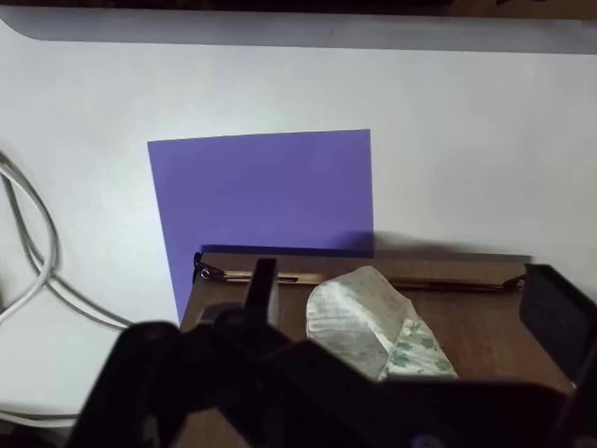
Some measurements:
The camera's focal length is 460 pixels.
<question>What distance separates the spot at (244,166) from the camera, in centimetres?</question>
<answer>53.7 cm</answer>
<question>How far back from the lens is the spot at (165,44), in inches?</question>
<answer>19.8 in</answer>
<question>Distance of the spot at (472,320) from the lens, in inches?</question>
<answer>19.4 in</answer>
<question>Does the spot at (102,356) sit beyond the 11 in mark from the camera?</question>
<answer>yep</answer>
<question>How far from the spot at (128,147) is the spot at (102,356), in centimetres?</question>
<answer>29.2 cm</answer>
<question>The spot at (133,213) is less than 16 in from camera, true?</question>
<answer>nope</answer>
